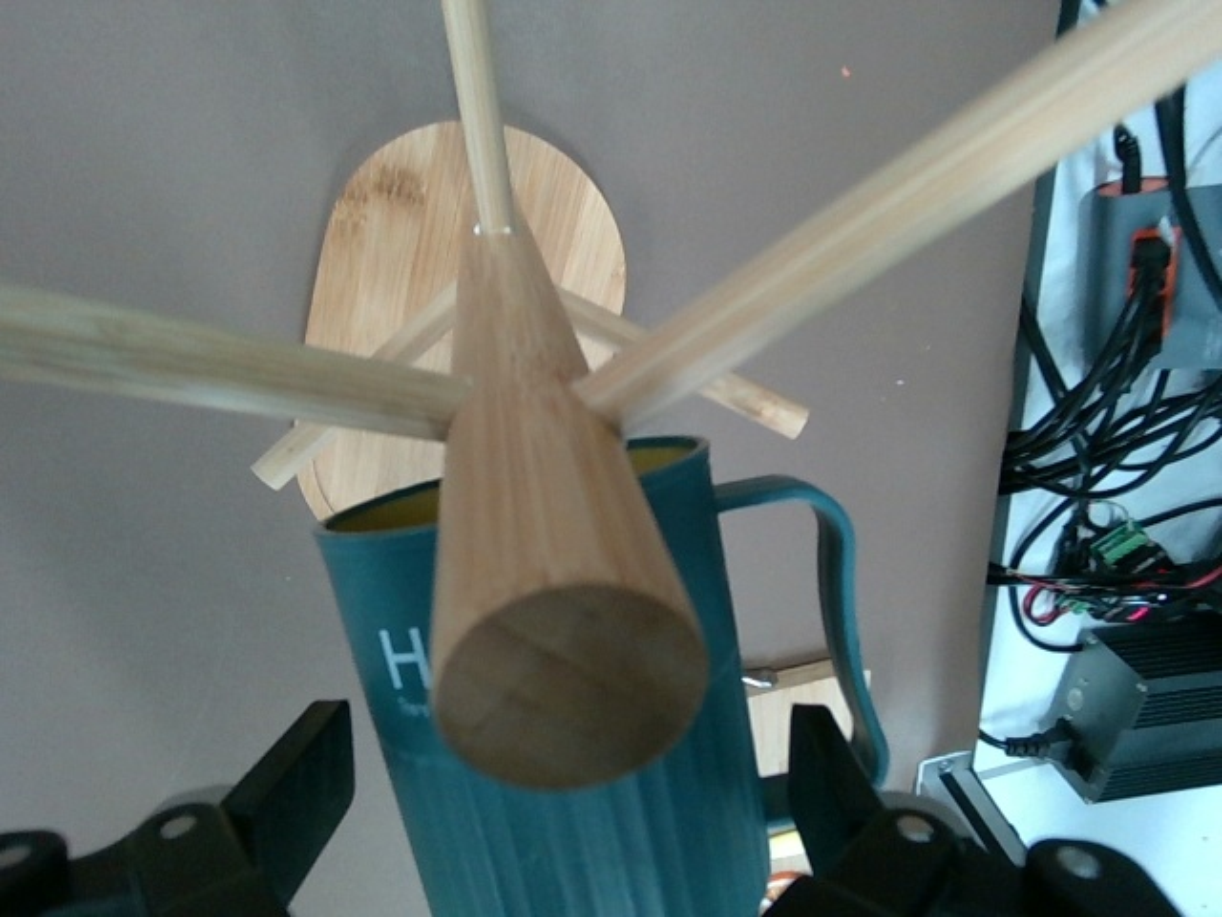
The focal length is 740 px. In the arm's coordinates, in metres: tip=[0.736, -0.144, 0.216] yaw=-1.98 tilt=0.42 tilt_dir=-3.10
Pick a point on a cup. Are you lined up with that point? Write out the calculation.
Cup: pixel (573, 841)
Where the gripper would land: (506, 396)
Offset right in the image ~ -0.004 m
Offset up in the image ~ 0.016 m, ignoring height (the point only appears below the landing spot because of the viewpoint)
Image right, in the arm's axes = (cos(yaw), sin(yaw)) = (cos(-1.98), sin(-1.98)) = (-0.398, -0.917)
Image up, in the arm's axes = (-sin(yaw), cos(yaw)) = (0.917, -0.398)
Move = offset right * image right + offset up * image up = -0.004 * (-0.398, -0.917) + 0.016 * (0.917, -0.398) = (0.016, -0.003) m
Goal = tip + move = (0.736, -0.144) + (0.016, -0.003) = (0.752, -0.147) m
Distance to move = sqrt(0.016**2 + (-0.003)**2) = 0.016 m
Lined up (within 0.02 m)? 0.016 < 0.02, so yes
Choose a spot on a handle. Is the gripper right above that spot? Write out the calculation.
Handle: pixel (841, 595)
Where the gripper would land: (506, 396)
Offset right in the image ~ 0.069 m
Offset up in the image ~ 0.020 m, ignoring height (the point only appears below the landing spot because of the viewpoint)
Image right, in the arm's axes = (cos(yaw), sin(yaw)) = (cos(-1.98), sin(-1.98)) = (-0.398, -0.917)
Image up, in the arm's axes = (-sin(yaw), cos(yaw)) = (0.917, -0.398)
Move = offset right * image right + offset up * image up = 0.069 * (-0.398, -0.917) + 0.020 * (0.917, -0.398) = (-0.009, -0.071) m
Goal = tip + move = (0.736, -0.144) + (-0.009, -0.071) = (0.727, -0.215) m
Distance to move = sqrt((-0.009)**2 + (-0.071)**2) = 0.072 m
Lined up (within 0.02 m)? 0.072 >= 0.02, so no
